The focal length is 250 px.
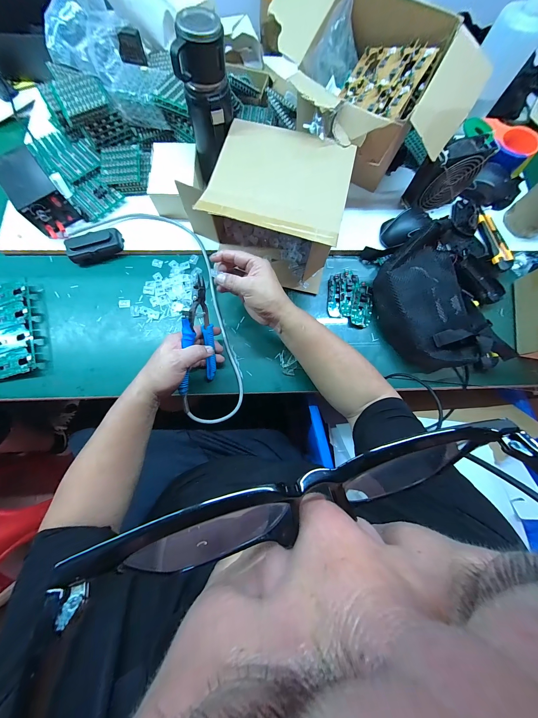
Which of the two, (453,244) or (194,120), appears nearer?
(194,120)

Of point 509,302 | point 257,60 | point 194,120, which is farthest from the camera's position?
point 257,60

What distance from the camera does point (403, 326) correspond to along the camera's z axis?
0.46 metres

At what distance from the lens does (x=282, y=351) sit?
1.635 ft

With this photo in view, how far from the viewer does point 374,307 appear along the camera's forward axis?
0.51 metres

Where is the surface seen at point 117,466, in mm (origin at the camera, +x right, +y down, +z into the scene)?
(-220, 155, 363)

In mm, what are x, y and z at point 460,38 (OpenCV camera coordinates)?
(307, -511, 401)

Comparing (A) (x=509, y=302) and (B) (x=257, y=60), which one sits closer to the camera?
(A) (x=509, y=302)

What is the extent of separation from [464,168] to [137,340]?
718 mm

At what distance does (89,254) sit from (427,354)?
67.9cm

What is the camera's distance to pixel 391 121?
1.350ft

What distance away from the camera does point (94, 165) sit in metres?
0.54

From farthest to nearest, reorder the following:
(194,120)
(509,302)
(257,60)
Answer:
(257,60) > (509,302) > (194,120)

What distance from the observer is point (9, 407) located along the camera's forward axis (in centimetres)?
97.2

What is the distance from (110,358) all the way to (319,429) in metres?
0.44

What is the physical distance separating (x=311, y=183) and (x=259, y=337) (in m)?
0.28

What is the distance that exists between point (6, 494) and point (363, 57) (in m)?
1.70

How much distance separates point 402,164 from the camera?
1.970ft

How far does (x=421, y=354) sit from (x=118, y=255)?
633mm

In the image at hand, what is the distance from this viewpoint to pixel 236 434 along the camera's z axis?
629 mm

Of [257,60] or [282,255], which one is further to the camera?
[257,60]

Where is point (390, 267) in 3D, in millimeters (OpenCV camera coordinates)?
(222, -167, 459)

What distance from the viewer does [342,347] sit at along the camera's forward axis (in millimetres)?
411
